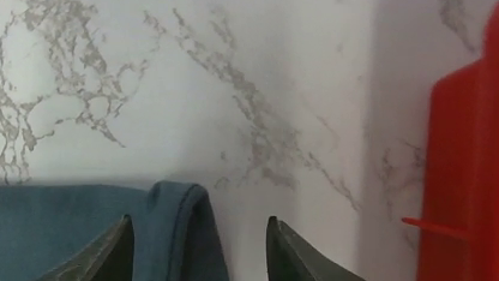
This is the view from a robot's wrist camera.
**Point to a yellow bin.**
I don't see the yellow bin anywhere in the frame.

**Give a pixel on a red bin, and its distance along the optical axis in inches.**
(494, 155), 4.7 inches

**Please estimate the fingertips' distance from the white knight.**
There isn't a white knight in this view.

